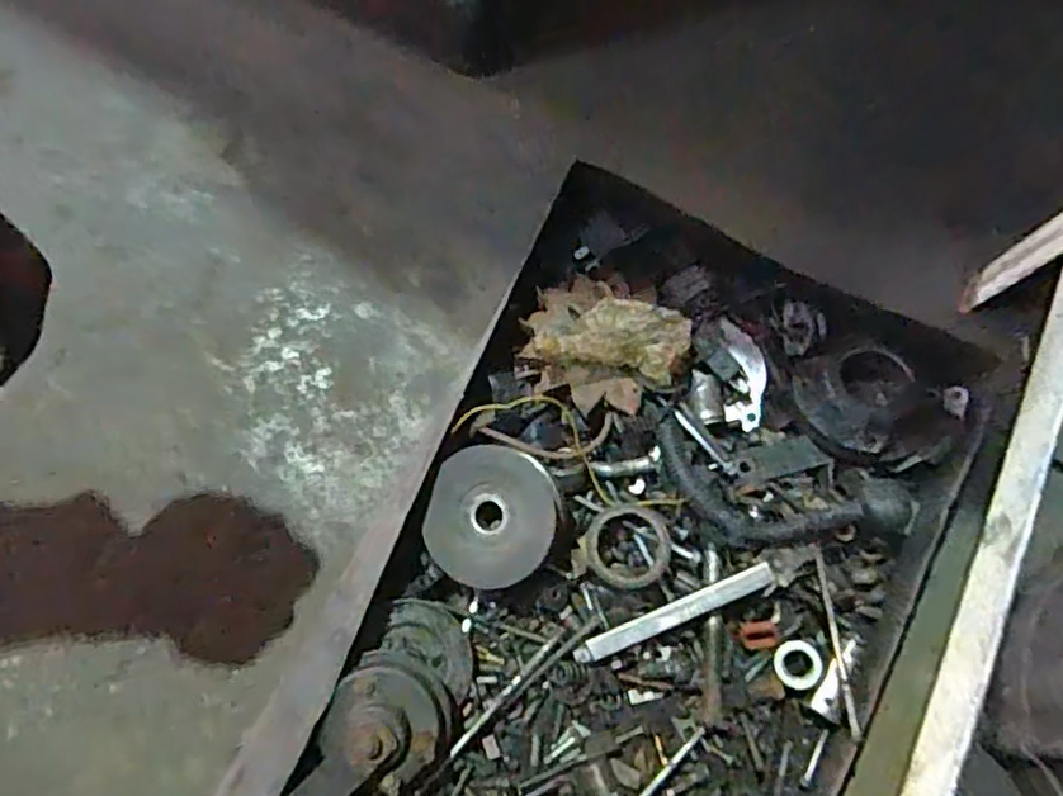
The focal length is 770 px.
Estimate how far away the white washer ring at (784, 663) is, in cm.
46.1
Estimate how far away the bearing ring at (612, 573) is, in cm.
46.1
